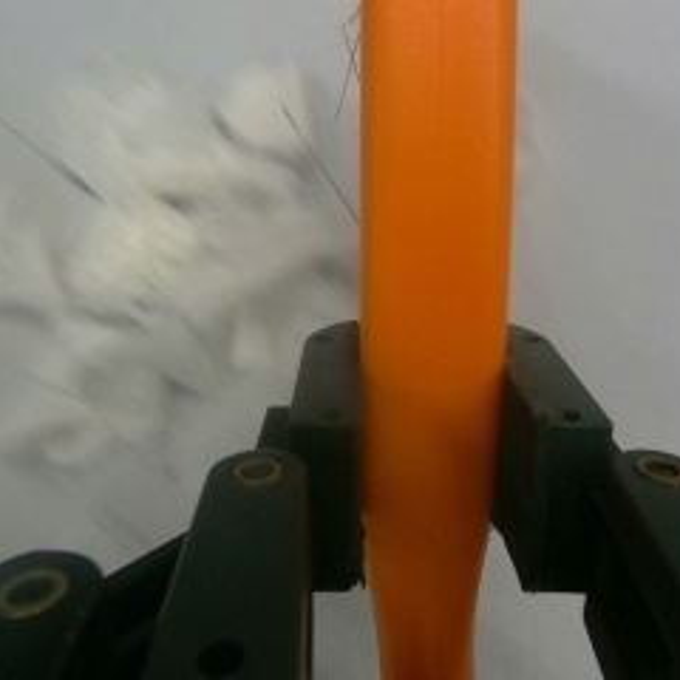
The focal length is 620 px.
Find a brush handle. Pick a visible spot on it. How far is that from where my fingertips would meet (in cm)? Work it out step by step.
Where the fingertips would meet: pixel (416, 375), depth ≈ 11.2 cm
Brush handle: pixel (437, 284), depth ≈ 8.7 cm
Forward = object depth - fingertip depth = 8.7 - 11.2 = -2.5 cm
Right of the fingertips ≈ 0.1 cm
Down from the fingertips ≈ -1.4 cm
Total distance = √(forward² + right² + down²) = √((-2.5)² + 0.1² + (-1.4)²) = 2.9 cm
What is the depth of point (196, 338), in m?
0.181
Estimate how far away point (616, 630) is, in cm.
7.0
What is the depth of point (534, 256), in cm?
18.3
